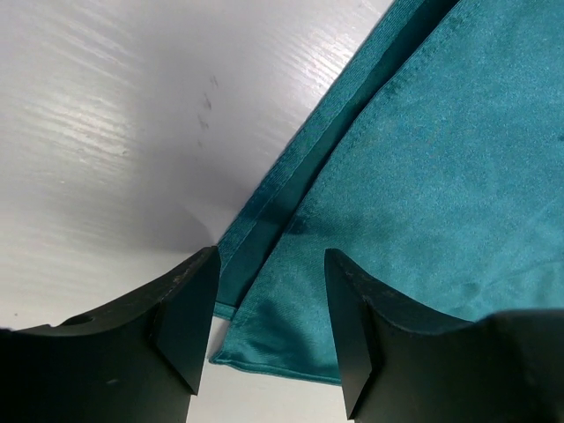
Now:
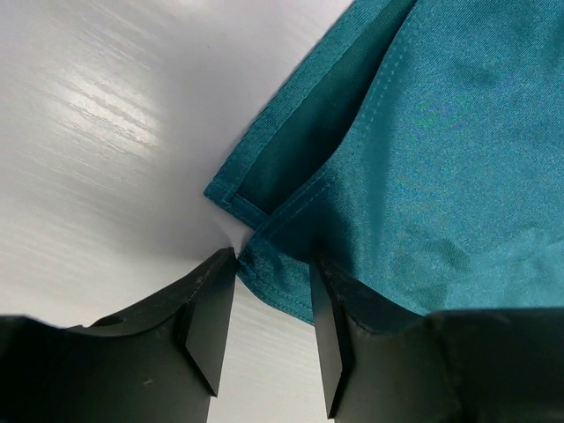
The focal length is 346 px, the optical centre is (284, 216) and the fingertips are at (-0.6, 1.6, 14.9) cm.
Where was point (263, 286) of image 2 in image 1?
[242, 357]
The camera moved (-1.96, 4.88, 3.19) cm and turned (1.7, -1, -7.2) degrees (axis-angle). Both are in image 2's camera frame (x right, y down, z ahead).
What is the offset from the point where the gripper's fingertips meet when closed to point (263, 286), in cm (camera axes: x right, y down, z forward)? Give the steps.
In image 1: (242, 357)
Lens distortion: small
With the camera's turn undone = (242, 357) rotated by (-1.7, 1, 7.2) degrees = (229, 363)
Parallax in y = 363 - 286 = 77 px
Pixels from centre = 363 - 216 = 147 px
Depth = (focal length * move down - pixels from centre * move ahead) / parallax = (346 * 4.88 - 147 * 3.19) / 77 = (1688.48 - 468.93) / 77 = 1219.55 / 77 = 15.8 cm
Right of the camera = (x - centre x) * depth / focal length = (263 - 284) * 15.8 / 346 = -1.0 cm
Down from the camera = (y - centre y) * depth / focal length = (286 - 216) * 15.8 / 346 = 3.2 cm
Offset = (right, down, depth) - fingertips = (-1.0, 3.2, 15.8) - (-0.6, 1.6, 14.9) = (-0.4, 1.6, 0.9) cm
Would closing now pinch that exact spot? maybe
